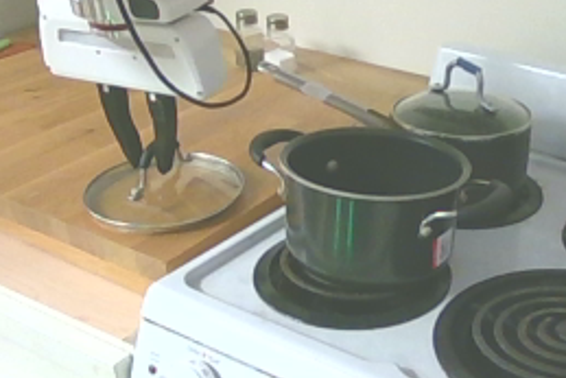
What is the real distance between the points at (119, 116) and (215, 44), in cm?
14.6
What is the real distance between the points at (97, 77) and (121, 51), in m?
0.05
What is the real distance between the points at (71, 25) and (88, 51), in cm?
2.9
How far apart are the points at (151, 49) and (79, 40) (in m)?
0.09
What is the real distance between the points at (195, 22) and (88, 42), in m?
0.13
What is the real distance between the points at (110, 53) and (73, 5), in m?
0.06
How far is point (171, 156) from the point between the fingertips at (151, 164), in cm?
3.2
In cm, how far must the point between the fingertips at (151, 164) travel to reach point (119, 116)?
6.2
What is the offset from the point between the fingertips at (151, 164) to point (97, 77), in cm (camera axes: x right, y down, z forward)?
-3.9, -8.4, -5.5
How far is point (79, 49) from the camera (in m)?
0.85
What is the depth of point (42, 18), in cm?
85.1
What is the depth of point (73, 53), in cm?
85.6
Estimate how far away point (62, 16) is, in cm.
83.7
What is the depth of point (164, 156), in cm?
88.3
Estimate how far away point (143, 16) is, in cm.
77.3
